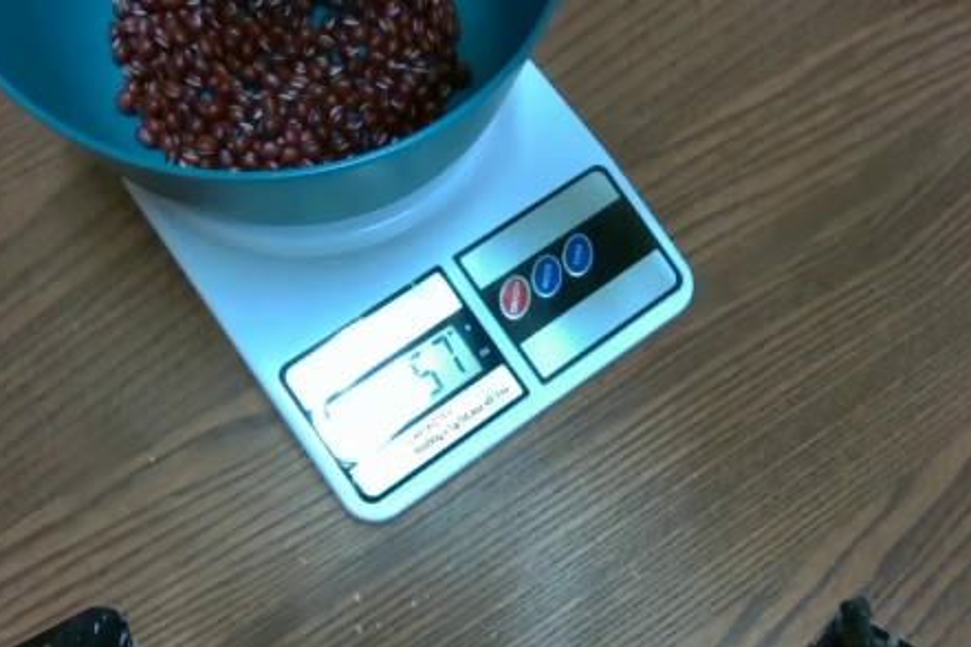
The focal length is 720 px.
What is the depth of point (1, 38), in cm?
18.5
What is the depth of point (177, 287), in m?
0.265
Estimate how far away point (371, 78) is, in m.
0.236
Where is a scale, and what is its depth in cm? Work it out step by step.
Position in the image: (421, 317)
Opposite edges: (247, 361), (586, 128)
Apparent size = √((586 − 247)² + (361 − 128)²) = 411 px
Actual size ≈ 15.0 cm
Distance from the camera = focal length × actual size ÷ apparent size = 720 × 15.0 ÷ 411 = 26.3 cm
